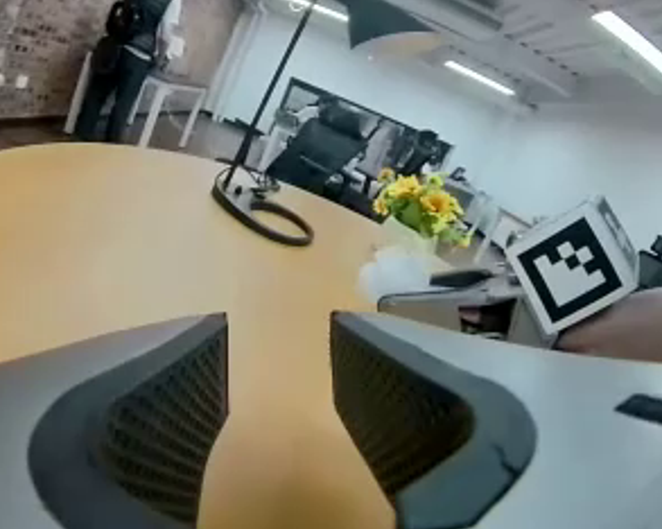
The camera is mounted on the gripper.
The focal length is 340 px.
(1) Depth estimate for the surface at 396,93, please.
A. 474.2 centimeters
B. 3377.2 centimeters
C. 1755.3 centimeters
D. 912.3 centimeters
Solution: A
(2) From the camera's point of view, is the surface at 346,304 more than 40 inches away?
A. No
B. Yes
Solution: A
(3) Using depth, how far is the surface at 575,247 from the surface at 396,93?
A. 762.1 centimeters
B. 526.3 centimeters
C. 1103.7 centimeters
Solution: B
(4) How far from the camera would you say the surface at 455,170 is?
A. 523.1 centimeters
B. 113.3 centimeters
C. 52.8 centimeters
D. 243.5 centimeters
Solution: A
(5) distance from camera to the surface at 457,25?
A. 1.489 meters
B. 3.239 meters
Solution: B
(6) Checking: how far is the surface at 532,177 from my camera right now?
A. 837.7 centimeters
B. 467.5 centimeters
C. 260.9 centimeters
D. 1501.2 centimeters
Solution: B
